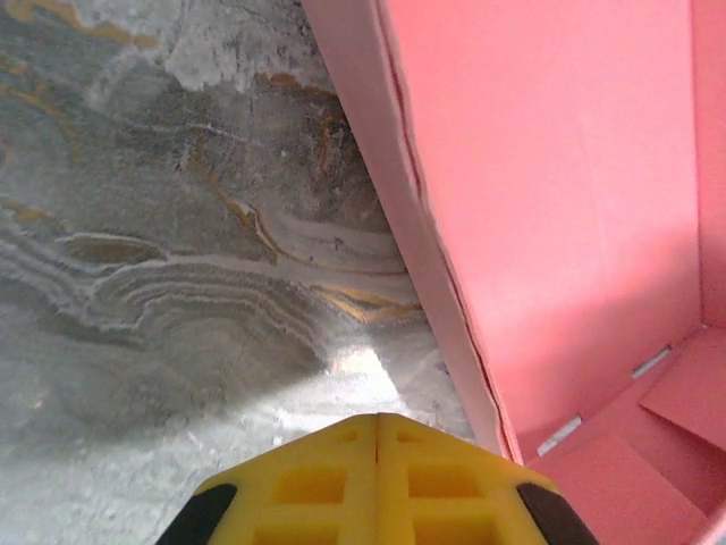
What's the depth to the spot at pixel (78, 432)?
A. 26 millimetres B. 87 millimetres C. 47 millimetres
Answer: B.
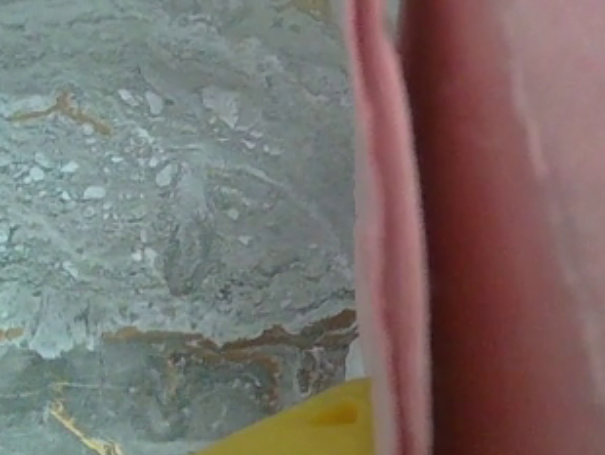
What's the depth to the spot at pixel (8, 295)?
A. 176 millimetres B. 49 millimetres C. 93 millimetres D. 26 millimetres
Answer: A.
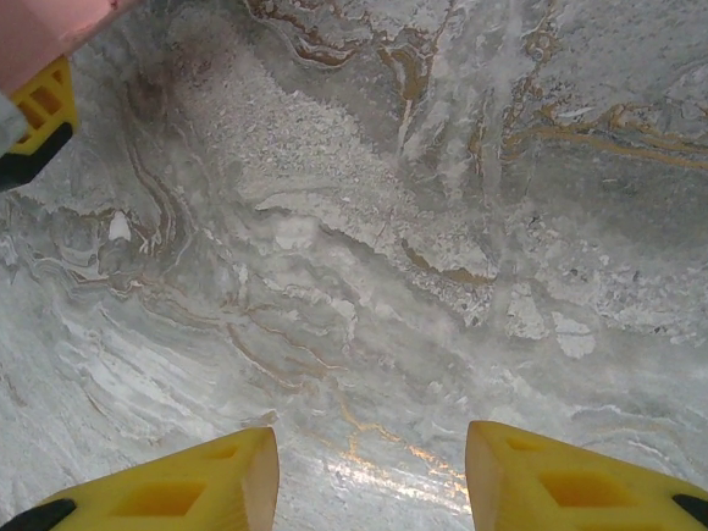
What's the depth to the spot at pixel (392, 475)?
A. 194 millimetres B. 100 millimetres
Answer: A.
